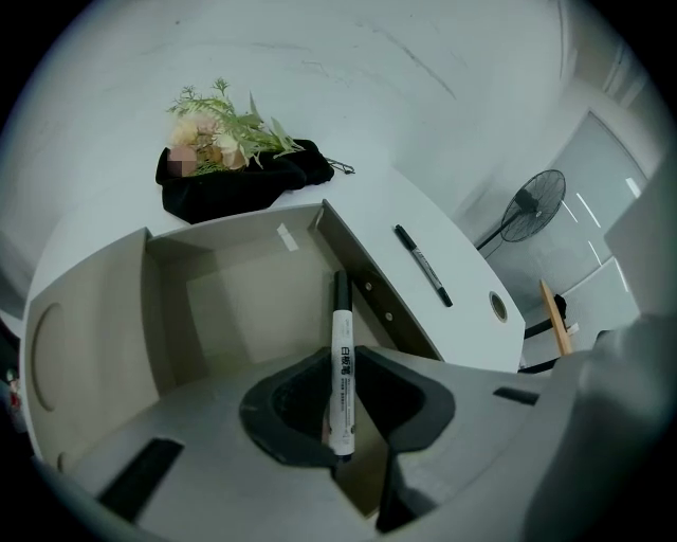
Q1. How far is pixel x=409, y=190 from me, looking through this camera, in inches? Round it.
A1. roughly 15 in

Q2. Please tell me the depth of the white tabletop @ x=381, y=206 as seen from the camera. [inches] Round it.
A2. roughly 11 in

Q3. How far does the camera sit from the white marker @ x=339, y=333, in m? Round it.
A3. roughly 0.11 m

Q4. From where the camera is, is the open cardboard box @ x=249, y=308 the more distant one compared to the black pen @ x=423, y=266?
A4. no

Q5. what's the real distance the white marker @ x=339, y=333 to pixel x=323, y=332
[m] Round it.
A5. roughly 0.02 m

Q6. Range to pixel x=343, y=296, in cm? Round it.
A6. roughly 13 cm

